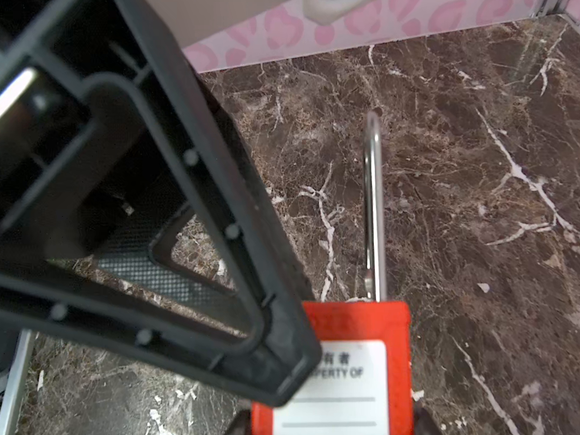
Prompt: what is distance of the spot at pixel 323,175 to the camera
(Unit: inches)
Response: 16.1 inches

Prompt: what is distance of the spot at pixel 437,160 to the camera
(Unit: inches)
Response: 15.8 inches

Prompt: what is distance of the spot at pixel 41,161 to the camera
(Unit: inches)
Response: 3.0 inches

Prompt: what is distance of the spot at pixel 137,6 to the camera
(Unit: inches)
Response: 2.7 inches

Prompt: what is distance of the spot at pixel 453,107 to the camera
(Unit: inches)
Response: 17.4 inches

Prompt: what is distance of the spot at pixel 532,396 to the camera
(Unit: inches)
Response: 10.5 inches

